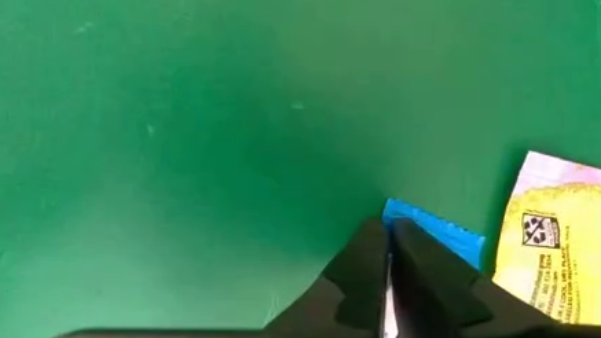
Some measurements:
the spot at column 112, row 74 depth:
8.0cm
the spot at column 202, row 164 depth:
8.9cm
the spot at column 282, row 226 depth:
9.7cm
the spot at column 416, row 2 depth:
8.7cm
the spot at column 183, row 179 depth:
8.9cm
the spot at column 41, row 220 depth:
8.6cm
